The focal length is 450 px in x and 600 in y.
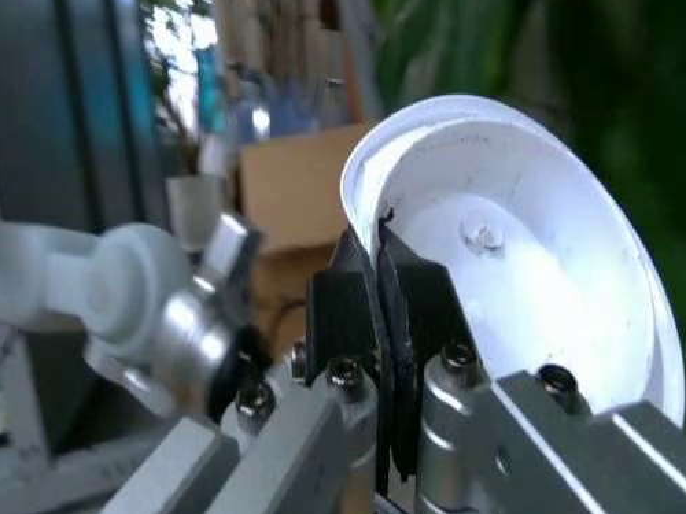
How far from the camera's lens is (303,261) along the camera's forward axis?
2.765 feet

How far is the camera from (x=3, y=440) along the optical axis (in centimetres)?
96.0

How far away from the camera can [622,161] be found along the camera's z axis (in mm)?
303

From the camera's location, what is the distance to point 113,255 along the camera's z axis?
0.399 metres
